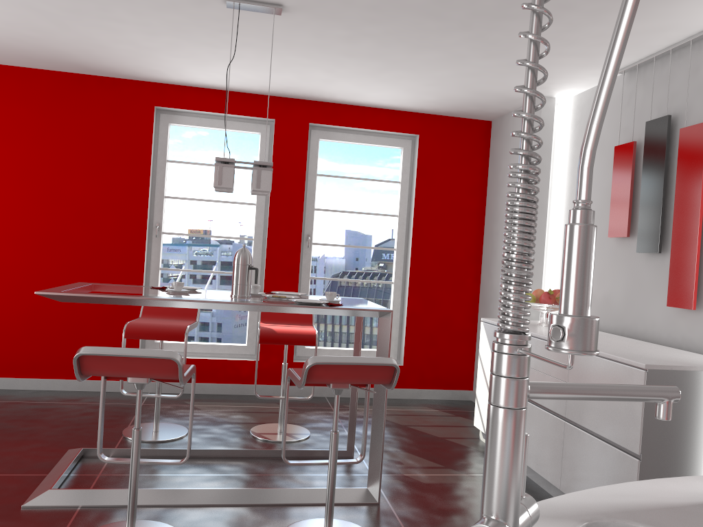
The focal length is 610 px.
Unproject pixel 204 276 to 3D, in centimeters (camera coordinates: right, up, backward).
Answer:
(-128, -11, -532)

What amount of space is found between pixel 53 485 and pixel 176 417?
1491mm

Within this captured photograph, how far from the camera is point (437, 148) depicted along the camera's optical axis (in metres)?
5.55

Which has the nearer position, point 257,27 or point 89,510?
point 89,510

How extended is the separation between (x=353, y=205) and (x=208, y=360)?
1.88 metres

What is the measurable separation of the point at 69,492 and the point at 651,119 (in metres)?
3.85

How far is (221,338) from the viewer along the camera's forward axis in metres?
5.36

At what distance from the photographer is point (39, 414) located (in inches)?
169

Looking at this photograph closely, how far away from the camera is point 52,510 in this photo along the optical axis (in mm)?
2804

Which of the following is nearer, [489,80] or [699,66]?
[699,66]

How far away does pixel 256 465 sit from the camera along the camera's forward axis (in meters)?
3.56

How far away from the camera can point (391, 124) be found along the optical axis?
5.46m

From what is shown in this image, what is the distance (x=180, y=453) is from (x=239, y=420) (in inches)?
34.4

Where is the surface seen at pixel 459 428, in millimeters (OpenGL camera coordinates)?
(828, -1265, -4663)

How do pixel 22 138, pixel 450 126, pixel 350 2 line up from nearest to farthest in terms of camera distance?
pixel 350 2
pixel 22 138
pixel 450 126

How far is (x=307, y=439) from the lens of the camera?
4.13 meters

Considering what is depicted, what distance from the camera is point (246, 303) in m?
2.97

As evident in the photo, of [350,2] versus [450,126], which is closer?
[350,2]

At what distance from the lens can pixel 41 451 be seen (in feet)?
11.6

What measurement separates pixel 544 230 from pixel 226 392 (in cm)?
296

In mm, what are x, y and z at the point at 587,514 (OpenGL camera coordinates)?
(371, -396, -958)

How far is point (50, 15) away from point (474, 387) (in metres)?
4.44

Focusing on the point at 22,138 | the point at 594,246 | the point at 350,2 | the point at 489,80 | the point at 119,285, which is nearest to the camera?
the point at 594,246
